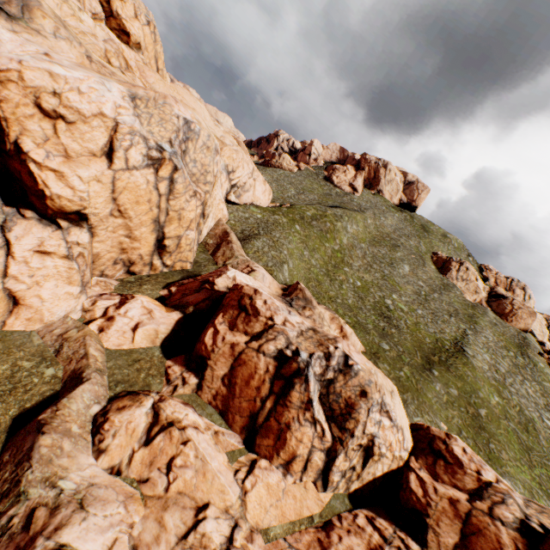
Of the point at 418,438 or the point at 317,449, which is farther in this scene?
the point at 418,438

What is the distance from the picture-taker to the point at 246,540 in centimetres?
1249

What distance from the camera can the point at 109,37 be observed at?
2975cm

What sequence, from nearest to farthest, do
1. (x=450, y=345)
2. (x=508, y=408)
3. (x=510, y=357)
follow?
(x=508, y=408), (x=450, y=345), (x=510, y=357)

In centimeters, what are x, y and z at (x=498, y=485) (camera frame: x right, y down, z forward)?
(1376, 1297, 1697)

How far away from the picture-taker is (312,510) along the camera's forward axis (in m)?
15.5

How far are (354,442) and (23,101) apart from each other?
27988 mm

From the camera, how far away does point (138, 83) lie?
3094 centimetres

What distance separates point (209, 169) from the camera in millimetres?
28109

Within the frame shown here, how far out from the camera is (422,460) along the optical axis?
19.0 metres

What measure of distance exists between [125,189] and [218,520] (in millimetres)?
21446

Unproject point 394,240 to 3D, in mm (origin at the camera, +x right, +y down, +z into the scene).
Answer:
(30516, -8859, 70000)

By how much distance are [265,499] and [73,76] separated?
26796 millimetres

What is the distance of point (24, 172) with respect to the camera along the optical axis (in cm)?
1688

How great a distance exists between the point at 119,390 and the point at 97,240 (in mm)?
11562

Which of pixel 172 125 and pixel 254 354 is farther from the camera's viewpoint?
pixel 172 125

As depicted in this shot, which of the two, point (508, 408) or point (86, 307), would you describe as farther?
point (508, 408)

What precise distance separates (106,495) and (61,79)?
2223 centimetres

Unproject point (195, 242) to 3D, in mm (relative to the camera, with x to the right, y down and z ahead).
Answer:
(-8925, -3618, 30875)

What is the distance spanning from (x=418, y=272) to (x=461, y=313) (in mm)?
12370

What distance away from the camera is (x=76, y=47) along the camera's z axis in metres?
23.2

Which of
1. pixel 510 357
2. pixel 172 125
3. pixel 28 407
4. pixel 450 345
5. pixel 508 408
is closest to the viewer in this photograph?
pixel 28 407

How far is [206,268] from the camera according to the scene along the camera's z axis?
104 ft
